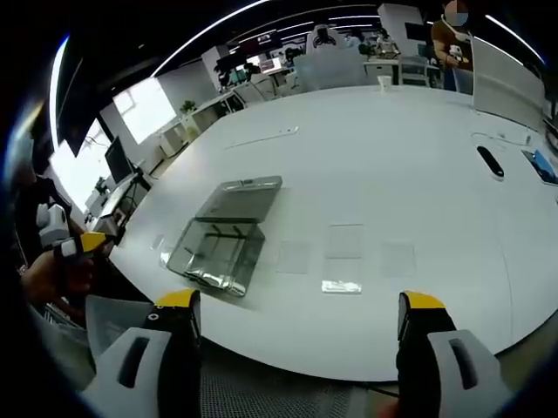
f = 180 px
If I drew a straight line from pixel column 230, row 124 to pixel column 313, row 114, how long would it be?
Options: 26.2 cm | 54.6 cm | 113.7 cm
54.6 cm

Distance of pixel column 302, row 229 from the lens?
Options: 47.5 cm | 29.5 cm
29.5 cm

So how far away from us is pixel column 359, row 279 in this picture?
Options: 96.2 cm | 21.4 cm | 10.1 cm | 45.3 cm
21.4 cm

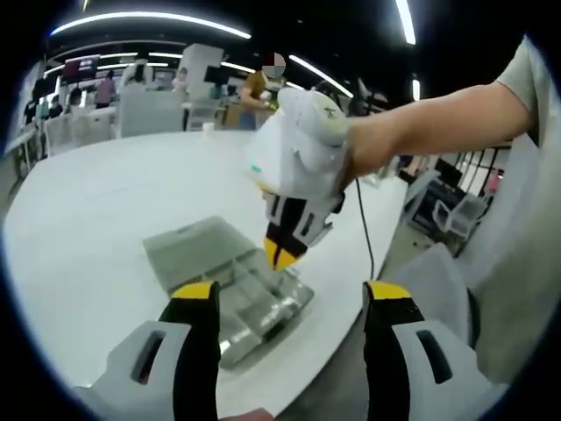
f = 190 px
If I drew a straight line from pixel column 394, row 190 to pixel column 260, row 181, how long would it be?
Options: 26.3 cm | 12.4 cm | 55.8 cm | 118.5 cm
118.5 cm

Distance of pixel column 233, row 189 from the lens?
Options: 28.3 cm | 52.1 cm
52.1 cm

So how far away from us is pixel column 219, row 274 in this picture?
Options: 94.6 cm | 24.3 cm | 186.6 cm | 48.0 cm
24.3 cm

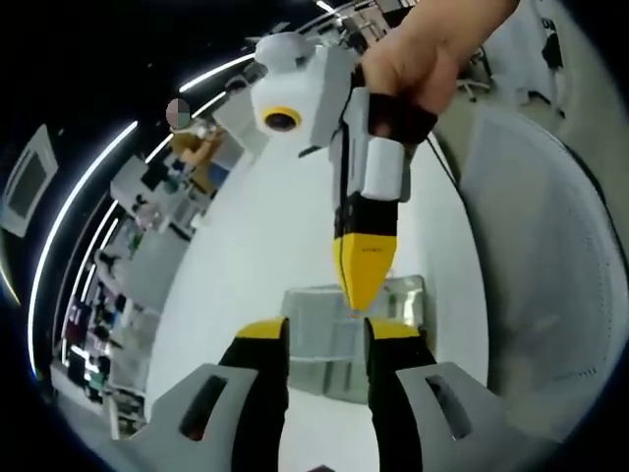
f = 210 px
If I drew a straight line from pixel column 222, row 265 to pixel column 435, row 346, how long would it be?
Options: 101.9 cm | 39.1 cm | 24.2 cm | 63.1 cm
63.1 cm

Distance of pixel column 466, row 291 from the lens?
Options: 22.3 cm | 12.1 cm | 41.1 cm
22.3 cm

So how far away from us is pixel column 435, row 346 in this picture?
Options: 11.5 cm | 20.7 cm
20.7 cm

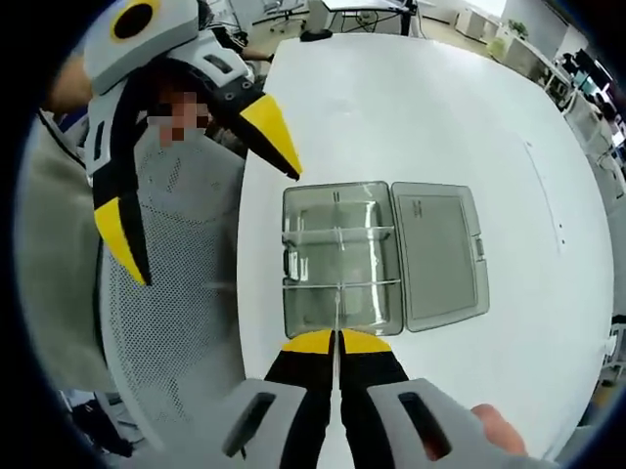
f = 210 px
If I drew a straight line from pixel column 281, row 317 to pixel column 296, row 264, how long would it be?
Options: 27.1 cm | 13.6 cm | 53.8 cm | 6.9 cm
6.9 cm

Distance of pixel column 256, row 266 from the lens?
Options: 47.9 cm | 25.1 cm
25.1 cm

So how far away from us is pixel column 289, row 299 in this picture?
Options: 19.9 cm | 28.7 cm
19.9 cm

